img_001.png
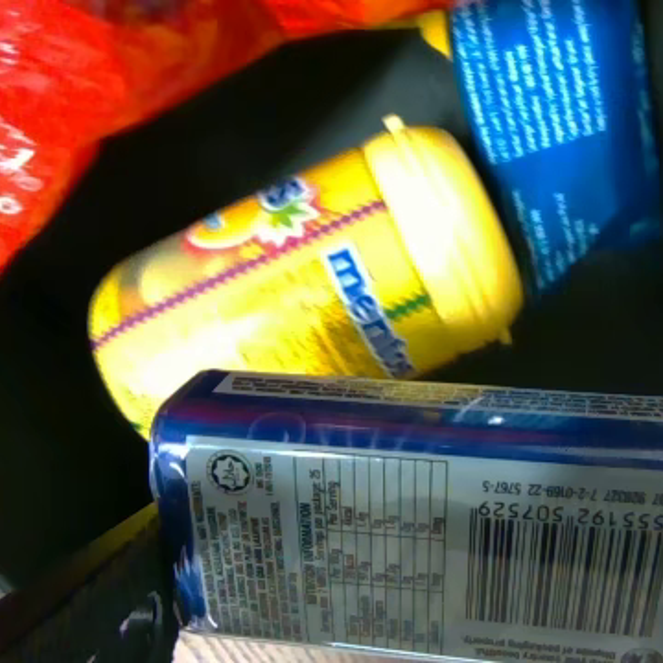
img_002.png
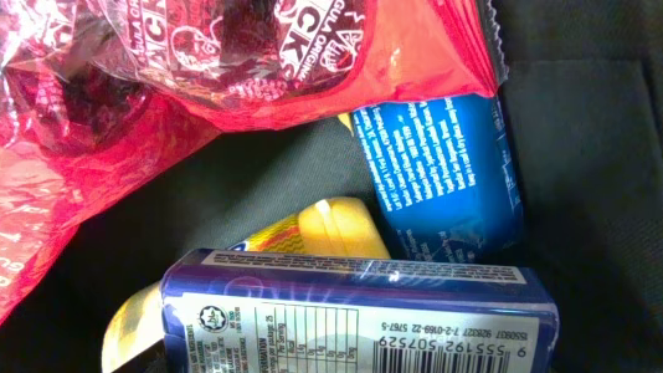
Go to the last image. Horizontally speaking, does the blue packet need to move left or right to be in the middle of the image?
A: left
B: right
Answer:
A: left
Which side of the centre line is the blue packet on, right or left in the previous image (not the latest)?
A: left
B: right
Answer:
B: right
